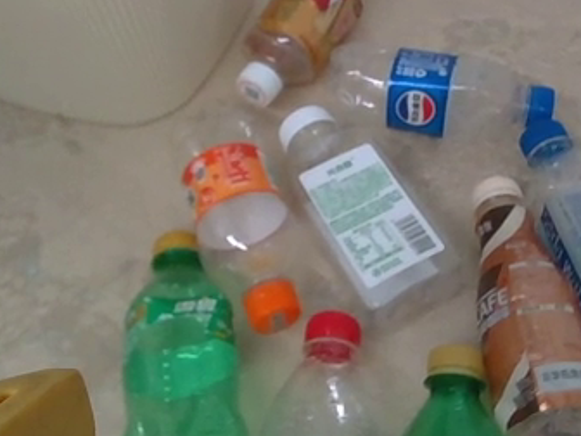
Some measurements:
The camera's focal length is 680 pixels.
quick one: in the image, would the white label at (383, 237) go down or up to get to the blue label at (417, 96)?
up
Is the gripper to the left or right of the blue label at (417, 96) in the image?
left
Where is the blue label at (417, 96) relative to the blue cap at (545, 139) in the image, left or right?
left
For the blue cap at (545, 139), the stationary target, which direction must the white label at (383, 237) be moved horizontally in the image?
right
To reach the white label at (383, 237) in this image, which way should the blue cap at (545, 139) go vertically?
down
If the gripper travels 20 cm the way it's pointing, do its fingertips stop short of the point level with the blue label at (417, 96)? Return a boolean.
True
